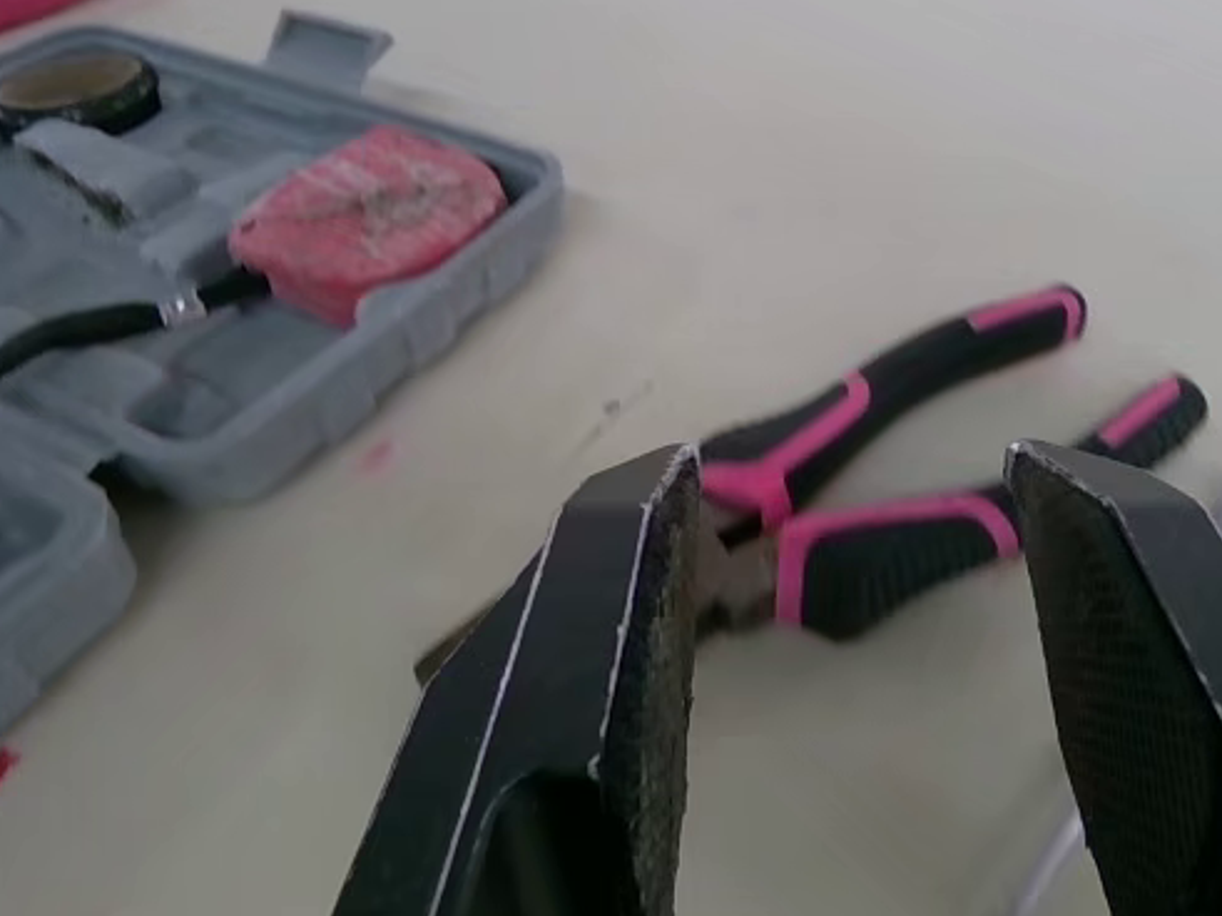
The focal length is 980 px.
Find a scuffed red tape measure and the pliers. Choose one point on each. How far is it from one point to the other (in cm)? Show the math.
Scuffed red tape measure: at (396, 200), depth: about 23.9 cm
Pliers: at (827, 573), depth: about 16.9 cm
Difference in the image plane: about 12.9 cm
Depth difference = 23.9 - 16.9 = 7.0 cm
Total distance = sqrt(difference in the image plane^2 + depth difference^2) = sqrt(12.9^2 + 7.0^2) = 14.7 cm
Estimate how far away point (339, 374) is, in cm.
19.8
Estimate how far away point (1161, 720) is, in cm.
6.6
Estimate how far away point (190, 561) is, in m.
0.181
